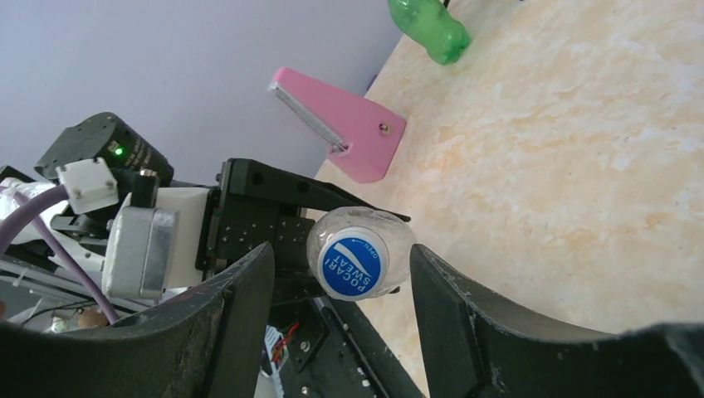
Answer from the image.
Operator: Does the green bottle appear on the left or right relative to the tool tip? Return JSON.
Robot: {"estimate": "right"}
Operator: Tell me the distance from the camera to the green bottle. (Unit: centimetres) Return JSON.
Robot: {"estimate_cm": 47.8}
